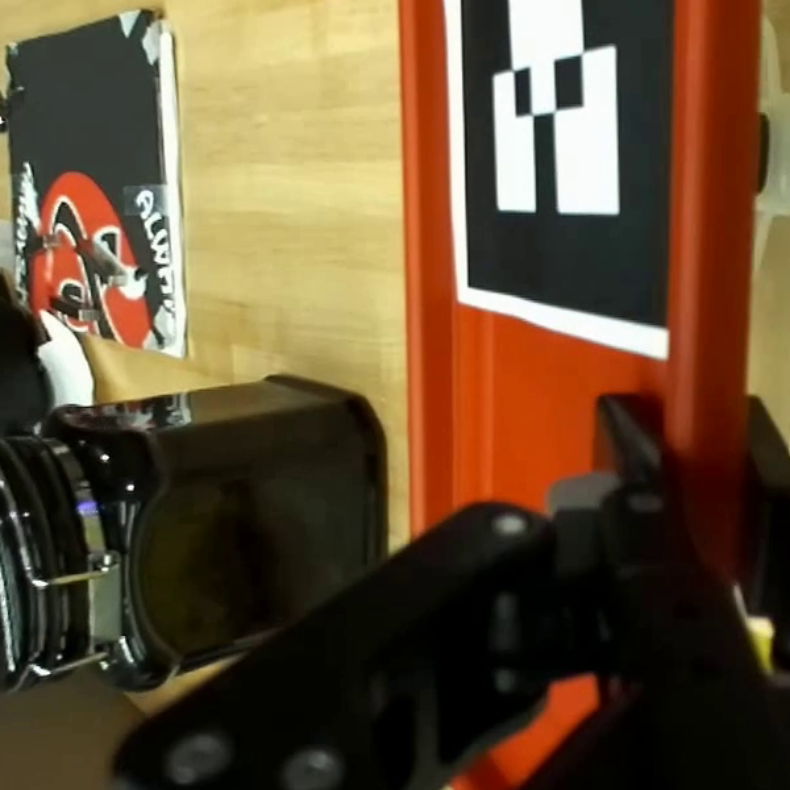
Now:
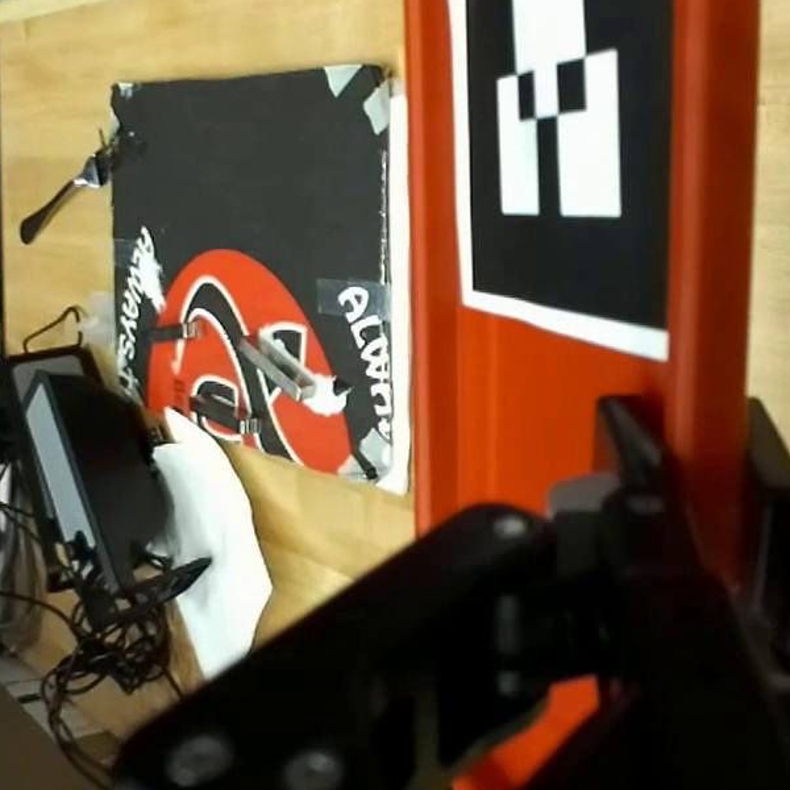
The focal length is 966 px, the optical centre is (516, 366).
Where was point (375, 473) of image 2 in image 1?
[164, 341]
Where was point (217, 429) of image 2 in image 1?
[74, 324]
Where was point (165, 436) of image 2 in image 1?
[45, 336]
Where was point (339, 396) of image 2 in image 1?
[140, 282]
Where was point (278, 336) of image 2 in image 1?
[104, 238]
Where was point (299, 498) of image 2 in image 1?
[128, 375]
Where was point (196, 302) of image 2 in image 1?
[57, 218]
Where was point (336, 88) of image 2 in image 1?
[126, 31]
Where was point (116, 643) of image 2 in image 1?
hidden
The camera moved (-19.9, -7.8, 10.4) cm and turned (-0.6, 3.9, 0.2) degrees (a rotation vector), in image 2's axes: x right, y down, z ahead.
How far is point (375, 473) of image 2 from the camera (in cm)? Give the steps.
In image 1: (164, 341)
Lens distortion: small
With the camera's turn undone = (164, 341) rotated by (0.6, -3.9, -0.2) degrees = (87, 331)
Parallax in x = 87 - 375 = -288 px
Pixels from centre = 87 - 516 = -429 px
Depth = (focal length * move right - pixels from centre * move ahead) / parallax = (966 * (-19.9) - (-429) * 10.4) / (-288) = (-19223.4 - (-4461.6)) / (-288) = -14761.8 / (-288) = 51.3 cm
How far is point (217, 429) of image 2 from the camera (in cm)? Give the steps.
In image 1: (74, 324)
Lens distortion: small
With the camera's turn undone = (74, 324) rotated by (0.6, -3.9, -0.2) degrees = (-9, 314)
Parallax in x = -9 - 217 = -226 px
Pixels from centre = -9 - 516 = -525 px
Depth = (focal length * move right - pixels from centre * move ahead) / parallax = (966 * (-19.9) - (-525) * 10.4) / (-226) = (-19223.4 - (-5460)) / (-226) = -13763.4 / (-226) = 60.9 cm
